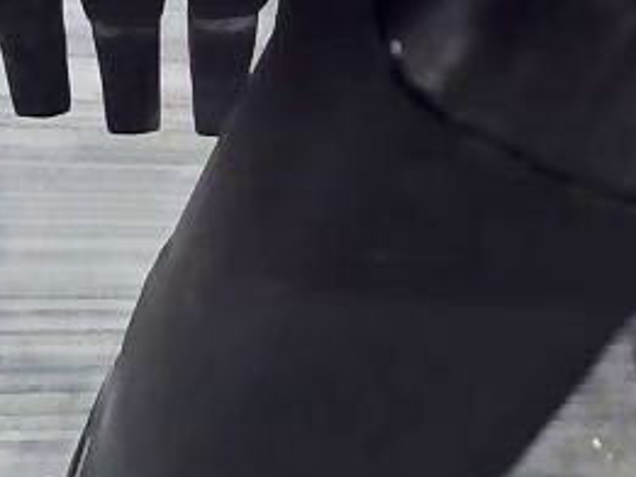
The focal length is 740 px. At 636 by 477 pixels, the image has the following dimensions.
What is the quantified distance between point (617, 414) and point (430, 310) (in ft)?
2.216

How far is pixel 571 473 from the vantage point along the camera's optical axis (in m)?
0.648

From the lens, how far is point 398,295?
0.056m

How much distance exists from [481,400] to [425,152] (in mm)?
22

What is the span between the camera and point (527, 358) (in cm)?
5.9

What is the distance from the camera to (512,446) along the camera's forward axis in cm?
6.7

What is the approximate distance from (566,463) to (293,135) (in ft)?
2.139

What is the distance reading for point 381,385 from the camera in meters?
0.061

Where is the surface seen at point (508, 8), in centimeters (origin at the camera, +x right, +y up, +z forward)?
(1.1, 1.4, 4.5)

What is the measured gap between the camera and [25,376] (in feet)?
1.704

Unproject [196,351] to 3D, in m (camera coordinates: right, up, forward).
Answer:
(-0.010, -0.009, 0.062)

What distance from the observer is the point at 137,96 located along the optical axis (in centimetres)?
17.2

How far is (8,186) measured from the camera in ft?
1.781

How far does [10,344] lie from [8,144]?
6.12 inches

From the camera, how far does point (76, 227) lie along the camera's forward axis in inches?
21.92

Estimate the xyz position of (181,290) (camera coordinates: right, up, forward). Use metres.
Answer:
(-0.011, -0.004, 0.061)

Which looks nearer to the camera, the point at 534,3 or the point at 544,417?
the point at 534,3

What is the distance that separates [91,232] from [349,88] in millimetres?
541
